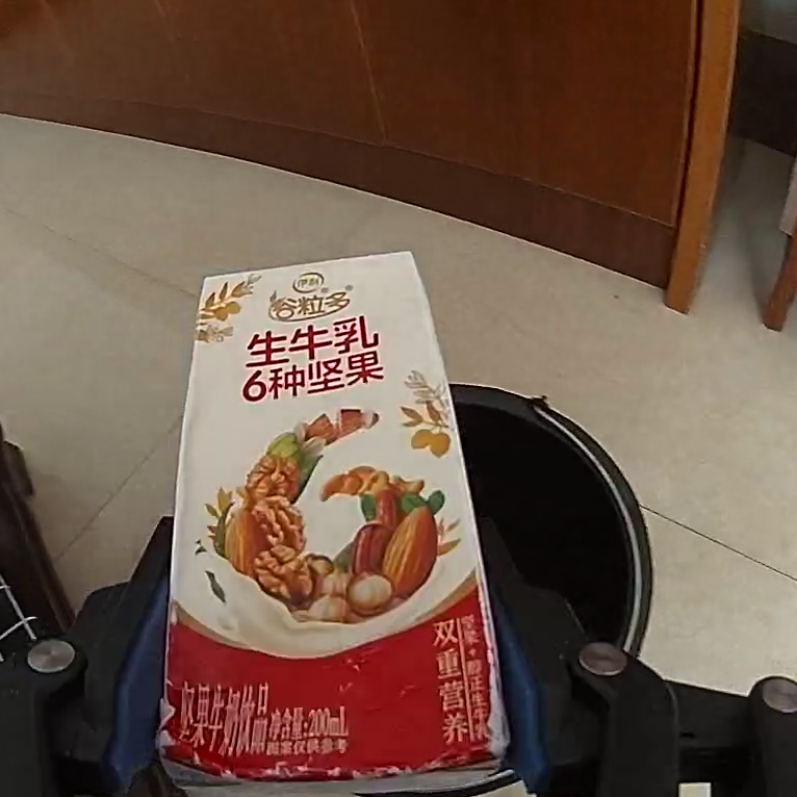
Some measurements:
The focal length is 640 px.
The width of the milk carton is 1.9 in.
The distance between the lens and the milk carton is 4.0 in.
